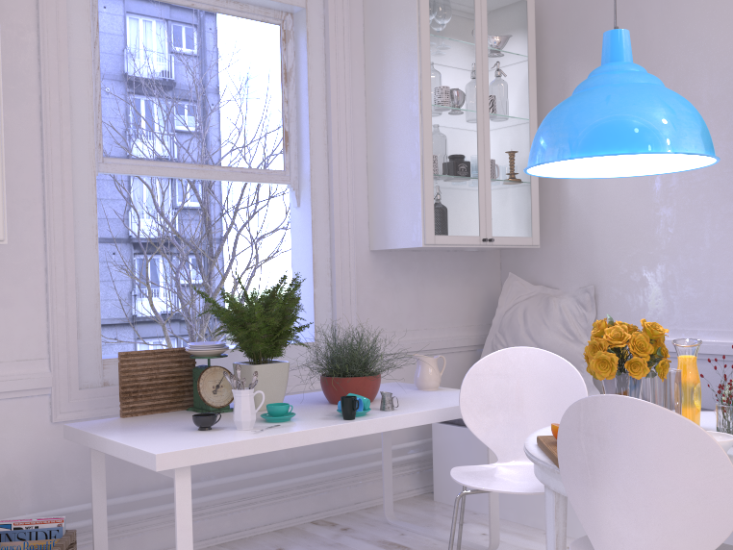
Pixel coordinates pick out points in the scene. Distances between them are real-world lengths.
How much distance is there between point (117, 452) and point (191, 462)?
0.29 metres

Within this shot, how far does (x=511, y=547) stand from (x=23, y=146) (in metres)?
2.43

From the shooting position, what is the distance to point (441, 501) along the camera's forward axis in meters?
4.11

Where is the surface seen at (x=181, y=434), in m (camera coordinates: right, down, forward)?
(-0.58, 0.50, 2.70)

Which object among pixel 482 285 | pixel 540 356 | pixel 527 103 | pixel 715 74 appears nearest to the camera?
pixel 540 356

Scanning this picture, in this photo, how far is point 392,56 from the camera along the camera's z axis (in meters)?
4.03

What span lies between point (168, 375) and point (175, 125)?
1159 millimetres

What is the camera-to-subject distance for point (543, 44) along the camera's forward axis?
4523 millimetres

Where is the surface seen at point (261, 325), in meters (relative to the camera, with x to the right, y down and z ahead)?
(-0.38, 0.18, 3.09)

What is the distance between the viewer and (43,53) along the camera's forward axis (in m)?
3.22

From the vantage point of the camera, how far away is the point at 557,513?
212cm

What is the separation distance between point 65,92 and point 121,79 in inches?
13.5

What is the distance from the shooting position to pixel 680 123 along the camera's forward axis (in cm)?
232

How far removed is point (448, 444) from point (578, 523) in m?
0.79

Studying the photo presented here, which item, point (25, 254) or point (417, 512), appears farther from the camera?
point (417, 512)

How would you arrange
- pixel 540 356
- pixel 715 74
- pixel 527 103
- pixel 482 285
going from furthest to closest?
pixel 482 285 → pixel 527 103 → pixel 715 74 → pixel 540 356

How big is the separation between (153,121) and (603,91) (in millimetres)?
2021

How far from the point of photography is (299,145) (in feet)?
13.4

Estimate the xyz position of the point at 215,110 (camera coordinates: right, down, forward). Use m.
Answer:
(-0.67, -0.74, 3.85)

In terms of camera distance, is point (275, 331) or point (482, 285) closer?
point (275, 331)

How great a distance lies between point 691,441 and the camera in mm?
1640

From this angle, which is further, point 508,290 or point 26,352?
point 508,290

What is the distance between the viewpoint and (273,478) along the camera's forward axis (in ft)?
12.5
